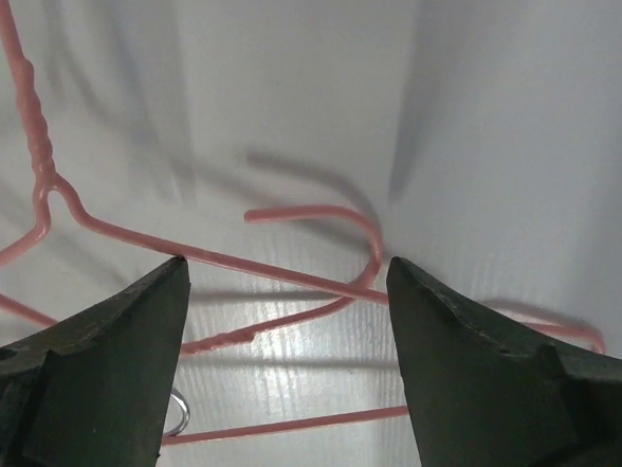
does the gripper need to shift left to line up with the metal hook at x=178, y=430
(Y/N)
Y

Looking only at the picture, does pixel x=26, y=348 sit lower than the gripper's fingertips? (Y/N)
Y

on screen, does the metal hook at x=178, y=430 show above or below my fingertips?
below

